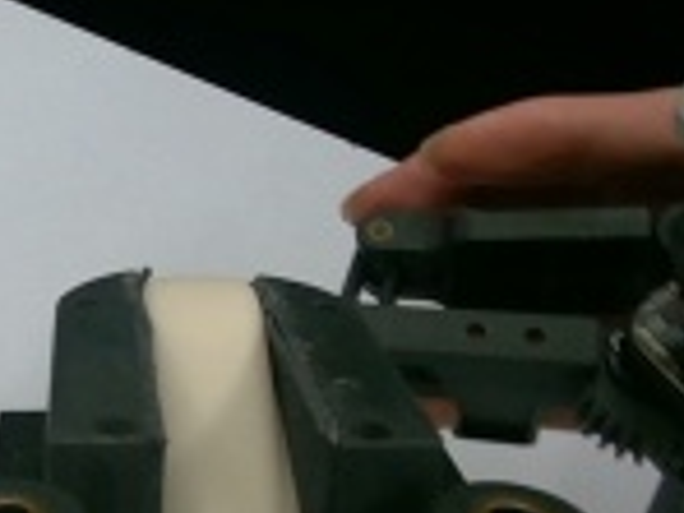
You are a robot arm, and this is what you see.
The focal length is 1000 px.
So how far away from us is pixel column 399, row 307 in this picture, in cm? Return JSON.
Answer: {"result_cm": 19.8}
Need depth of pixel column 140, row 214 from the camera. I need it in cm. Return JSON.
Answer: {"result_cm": 40.8}
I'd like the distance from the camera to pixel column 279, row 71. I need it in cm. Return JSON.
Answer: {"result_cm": 104.8}
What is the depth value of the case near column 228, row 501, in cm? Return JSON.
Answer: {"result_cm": 8.8}
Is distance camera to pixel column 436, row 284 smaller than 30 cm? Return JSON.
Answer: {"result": true}
